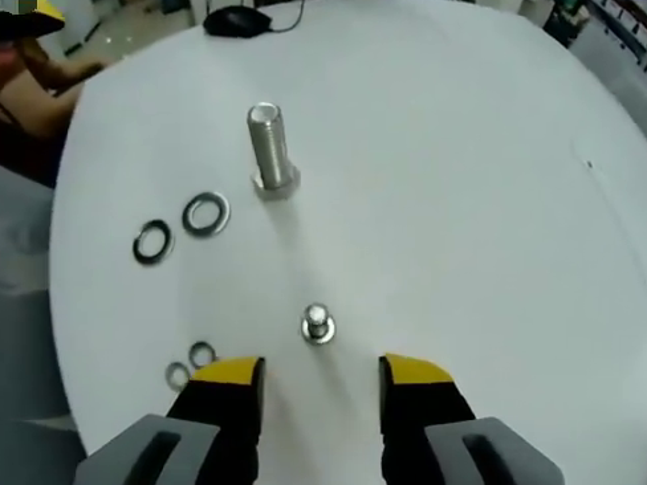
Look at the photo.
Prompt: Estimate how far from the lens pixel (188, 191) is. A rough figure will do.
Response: Somewhere near 0.19 m.

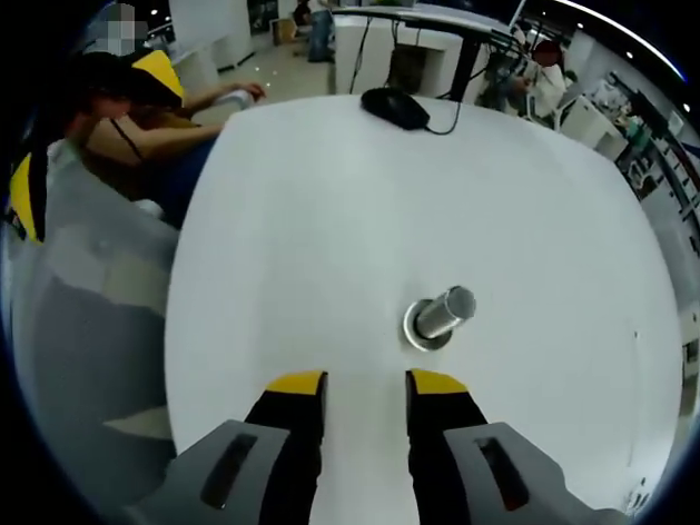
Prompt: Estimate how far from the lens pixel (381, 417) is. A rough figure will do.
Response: Somewhere near 0.14 m.

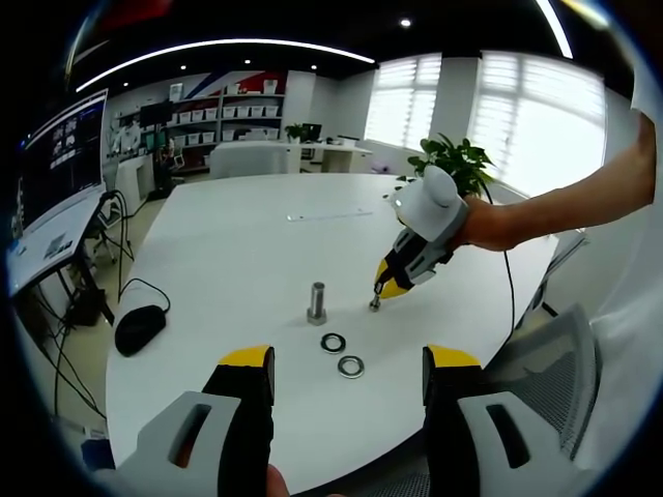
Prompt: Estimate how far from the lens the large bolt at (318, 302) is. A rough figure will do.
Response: Somewhere near 0.31 m.

